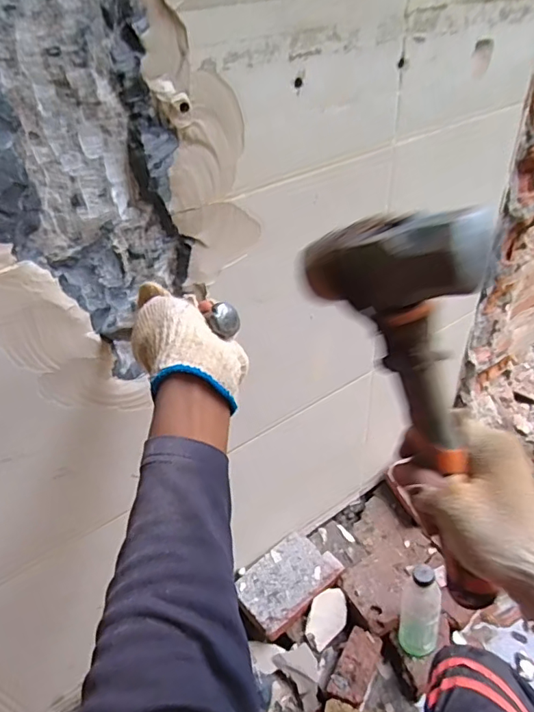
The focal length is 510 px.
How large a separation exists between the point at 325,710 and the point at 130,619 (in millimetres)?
572

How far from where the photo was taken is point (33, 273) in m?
0.424

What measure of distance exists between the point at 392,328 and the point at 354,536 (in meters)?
0.740

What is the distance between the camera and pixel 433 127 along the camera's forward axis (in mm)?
620

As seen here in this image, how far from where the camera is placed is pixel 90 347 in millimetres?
483

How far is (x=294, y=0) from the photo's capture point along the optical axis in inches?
17.72

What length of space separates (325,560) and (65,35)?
76.9 centimetres

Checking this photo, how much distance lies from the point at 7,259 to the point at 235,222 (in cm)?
21.2

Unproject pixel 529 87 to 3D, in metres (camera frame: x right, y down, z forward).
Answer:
(0.349, -0.354, 0.702)

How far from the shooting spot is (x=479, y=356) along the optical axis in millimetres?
981

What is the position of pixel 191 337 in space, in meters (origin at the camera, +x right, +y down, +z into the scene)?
(-0.053, -0.012, 0.358)

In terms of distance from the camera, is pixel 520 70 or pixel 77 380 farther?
pixel 520 70

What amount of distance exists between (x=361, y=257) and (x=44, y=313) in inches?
11.70

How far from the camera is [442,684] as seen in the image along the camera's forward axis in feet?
1.914

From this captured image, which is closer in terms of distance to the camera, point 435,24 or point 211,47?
point 211,47

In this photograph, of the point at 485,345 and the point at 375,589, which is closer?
the point at 375,589

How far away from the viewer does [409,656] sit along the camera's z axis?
29.22 inches

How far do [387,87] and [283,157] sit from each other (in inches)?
5.59

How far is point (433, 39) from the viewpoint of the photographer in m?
0.552

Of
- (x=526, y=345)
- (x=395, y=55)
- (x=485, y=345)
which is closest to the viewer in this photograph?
(x=395, y=55)

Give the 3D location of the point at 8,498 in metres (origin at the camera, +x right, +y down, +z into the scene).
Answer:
(-0.261, 0.145, 0.504)

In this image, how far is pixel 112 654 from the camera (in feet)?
0.823

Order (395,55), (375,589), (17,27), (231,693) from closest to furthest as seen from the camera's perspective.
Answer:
(231,693) < (17,27) < (395,55) < (375,589)
